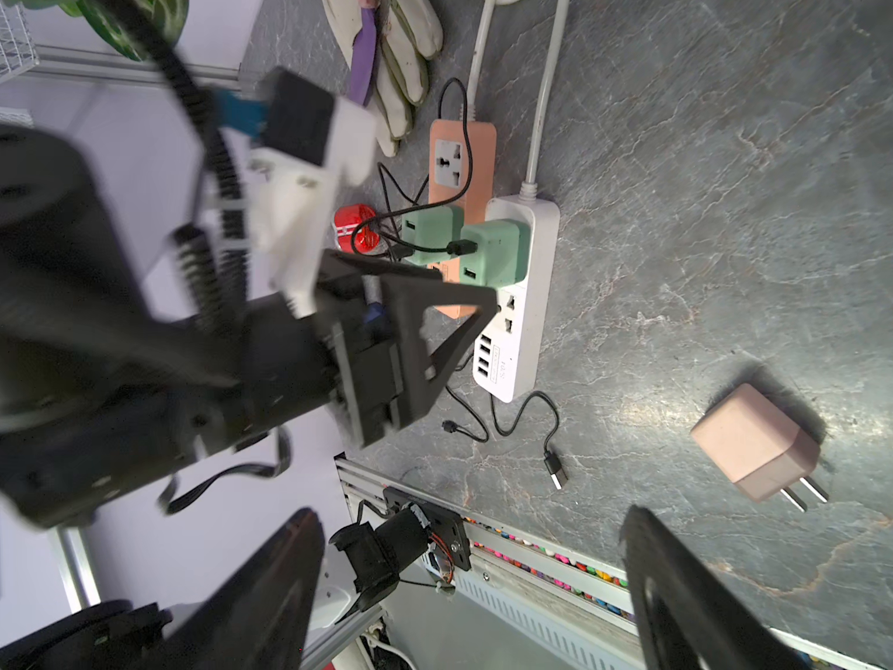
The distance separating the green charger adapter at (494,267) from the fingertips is 18.6 cm.
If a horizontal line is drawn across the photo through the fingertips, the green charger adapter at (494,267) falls above it.
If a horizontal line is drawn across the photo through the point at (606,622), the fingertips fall above it.
